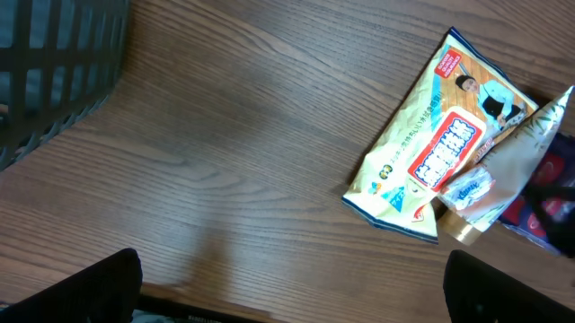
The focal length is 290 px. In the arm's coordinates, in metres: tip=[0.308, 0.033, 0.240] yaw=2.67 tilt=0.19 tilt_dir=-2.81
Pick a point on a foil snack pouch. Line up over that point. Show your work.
Foil snack pouch: pixel (464, 108)
Where the gripper would land: (259, 122)
Gap right in the picture: about 0.234 m
Gap up in the picture: about 0.017 m
Picture right, in the arm's axes = (cos(yaw), sin(yaw)) = (cos(2.67), sin(2.67)) = (-0.891, 0.454)
Picture up, in the arm's axes = (-sin(yaw), cos(yaw)) = (-0.454, -0.891)
Move = gap right * picture right + gap up * picture up = 0.234 * (-0.891, 0.454) + 0.017 * (-0.454, -0.891) = (-0.216, 0.091) m
Target = tip + move = (0.308, 0.033) + (-0.216, 0.091) = (0.092, 0.124) m
Length of the move = sqrt((-0.216)^2 + 0.091^2) = 0.234 m
Lined up before the move (within 0.02 m)? 0.234 >= 0.02, so no
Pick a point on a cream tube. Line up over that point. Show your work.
Cream tube: pixel (478, 203)
Where the gripper would land: (259, 122)
Gap right in the picture: about 0.263 m
Gap up in the picture: about -0.096 m
Picture right, in the arm's axes = (cos(yaw), sin(yaw)) = (cos(2.67), sin(2.67)) = (-0.891, 0.454)
Picture up, in the arm's axes = (-sin(yaw), cos(yaw)) = (-0.454, -0.891)
Move = gap right * picture right + gap up * picture up = 0.263 * (-0.891, 0.454) + (-0.096) * (-0.454, -0.891) = (-0.191, 0.205) m
Target = tip + move = (0.308, 0.033) + (-0.191, 0.205) = (0.117, 0.238) m
Length of the move = sqrt((-0.191)^2 + 0.205^2) = 0.280 m
Lined up before the move (within 0.02 m)? 0.280 >= 0.02, so no
